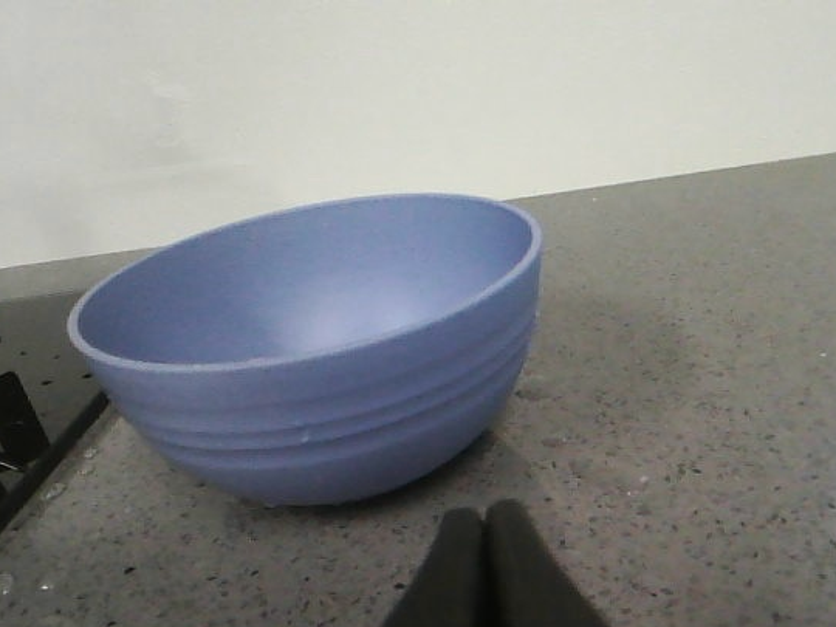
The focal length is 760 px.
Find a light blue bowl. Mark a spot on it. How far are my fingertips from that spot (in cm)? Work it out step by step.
Where the fingertips would meet: pixel (492, 561), depth ≈ 11.7 cm
Light blue bowl: pixel (352, 325), depth ≈ 32.0 cm
Forward = object depth - fingertip depth = 32.0 - 11.7 = 20.3 cm
Right of the fingertips ≈ -5.8 cm
Down from the fingertips ≈ -4.4 cm
Distance = √(forward² + right² + down²) = √(20.3² + (-5.8)² + (-4.4)²) = 21.6 cm
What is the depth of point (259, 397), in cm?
18.7
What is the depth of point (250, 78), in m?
0.53
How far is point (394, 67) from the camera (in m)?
0.53
